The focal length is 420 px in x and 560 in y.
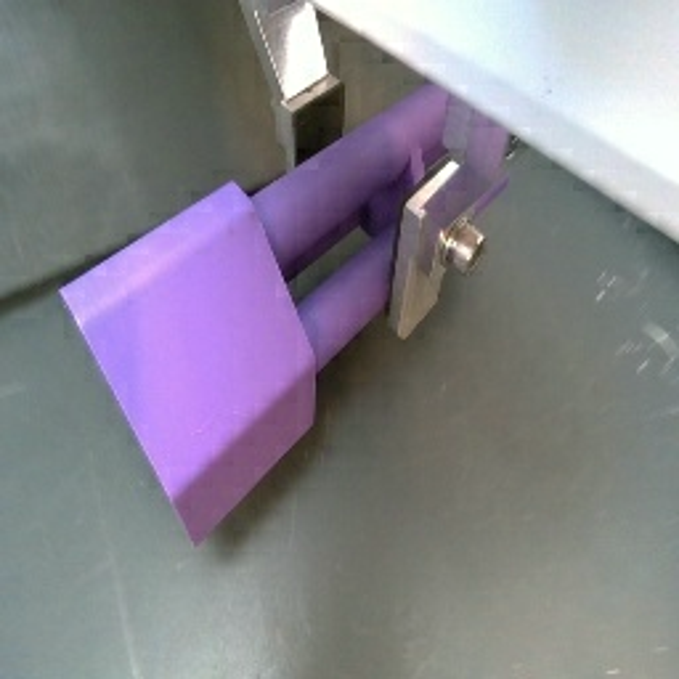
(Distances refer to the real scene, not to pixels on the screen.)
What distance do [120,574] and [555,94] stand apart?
0.14 m

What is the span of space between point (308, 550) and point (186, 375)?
0.06 meters

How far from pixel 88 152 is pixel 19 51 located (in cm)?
3.2

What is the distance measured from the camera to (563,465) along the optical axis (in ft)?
0.47

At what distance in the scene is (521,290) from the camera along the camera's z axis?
6.97 inches

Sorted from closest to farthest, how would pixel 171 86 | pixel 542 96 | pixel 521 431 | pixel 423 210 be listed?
pixel 542 96
pixel 423 210
pixel 521 431
pixel 171 86

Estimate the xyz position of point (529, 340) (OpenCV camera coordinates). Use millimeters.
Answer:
(79, -1, 166)

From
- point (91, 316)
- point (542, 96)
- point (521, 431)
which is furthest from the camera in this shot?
point (521, 431)

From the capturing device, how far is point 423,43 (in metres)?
0.07

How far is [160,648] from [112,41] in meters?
0.16

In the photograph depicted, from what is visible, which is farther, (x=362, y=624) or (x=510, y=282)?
(x=510, y=282)

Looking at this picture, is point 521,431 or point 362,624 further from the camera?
point 521,431

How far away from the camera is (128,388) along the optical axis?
0.309ft

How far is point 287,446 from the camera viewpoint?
0.13 m

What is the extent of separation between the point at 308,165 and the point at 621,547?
134 mm

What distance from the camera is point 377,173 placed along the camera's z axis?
13.6 cm

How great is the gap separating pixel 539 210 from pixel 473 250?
4.22 inches

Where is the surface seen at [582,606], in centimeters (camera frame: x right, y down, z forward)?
(7.5, 5.9, 12.4)

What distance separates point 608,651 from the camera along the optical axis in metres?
0.12

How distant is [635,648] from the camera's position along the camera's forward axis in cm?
11.9

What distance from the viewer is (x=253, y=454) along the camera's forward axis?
0.389 feet

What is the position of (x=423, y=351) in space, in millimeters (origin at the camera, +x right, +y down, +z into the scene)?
(36, 3, 162)

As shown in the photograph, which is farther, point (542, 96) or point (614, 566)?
point (614, 566)
